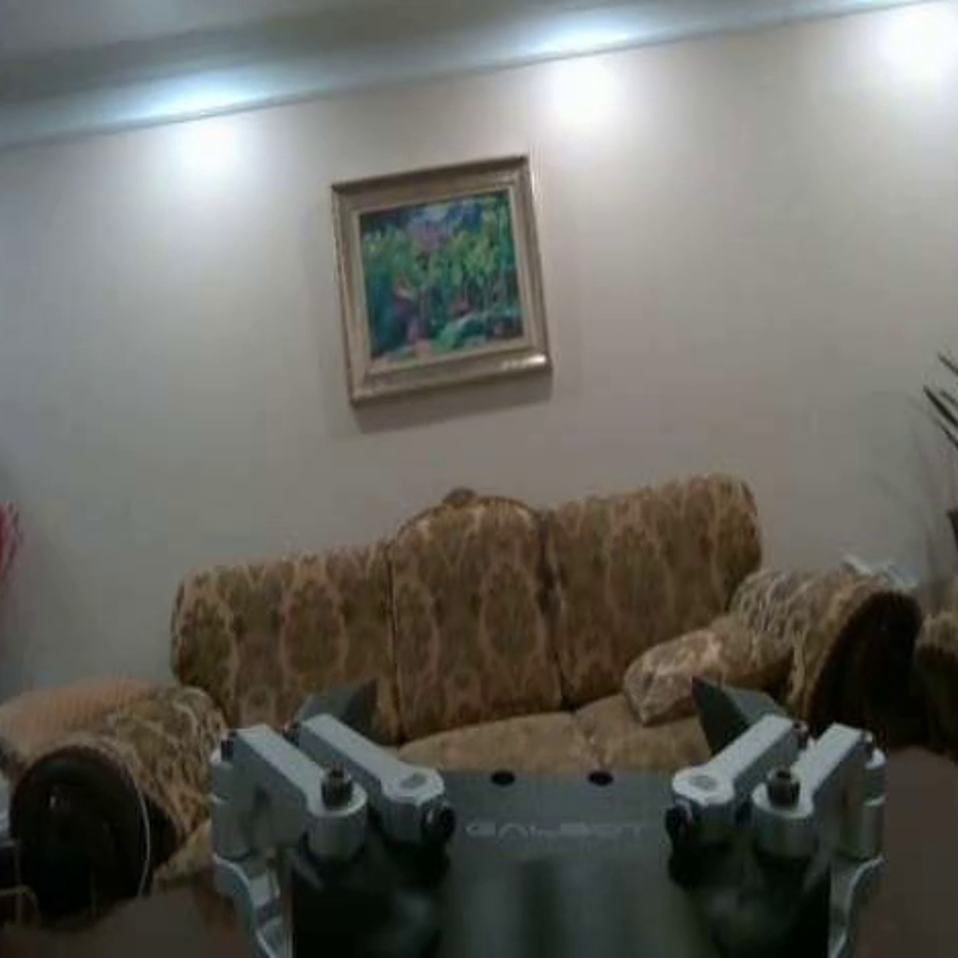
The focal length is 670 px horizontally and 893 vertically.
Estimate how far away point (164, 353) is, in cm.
258.7
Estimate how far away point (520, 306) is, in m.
2.66
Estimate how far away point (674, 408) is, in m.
2.66
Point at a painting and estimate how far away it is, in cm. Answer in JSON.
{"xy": [439, 256], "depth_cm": 265.3}
